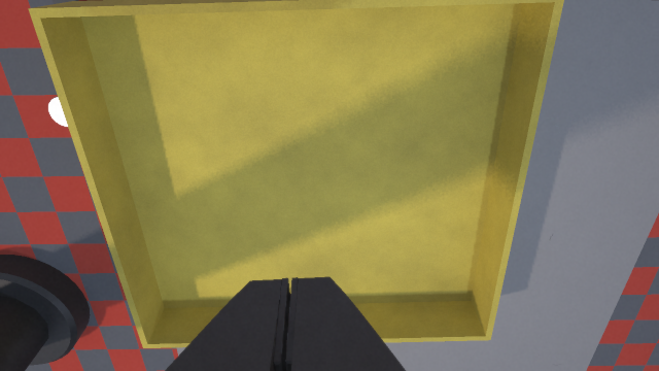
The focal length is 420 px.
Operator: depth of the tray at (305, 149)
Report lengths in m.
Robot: In this image, the depth of the tray at (305, 149) is roughly 0.253 m.
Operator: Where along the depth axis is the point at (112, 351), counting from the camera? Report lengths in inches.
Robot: In camera coordinates, the point at (112, 351) has a depth of 13.4 in.
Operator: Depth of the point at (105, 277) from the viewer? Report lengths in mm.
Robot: The estimated depth of the point at (105, 277) from the camera is 304 mm.
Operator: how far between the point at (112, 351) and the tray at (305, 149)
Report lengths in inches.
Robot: The straight-line distance between the point at (112, 351) and the tray at (305, 149) is 9.4 in.
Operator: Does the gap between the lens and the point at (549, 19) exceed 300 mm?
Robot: No.
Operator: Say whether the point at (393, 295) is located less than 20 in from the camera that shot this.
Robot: Yes.
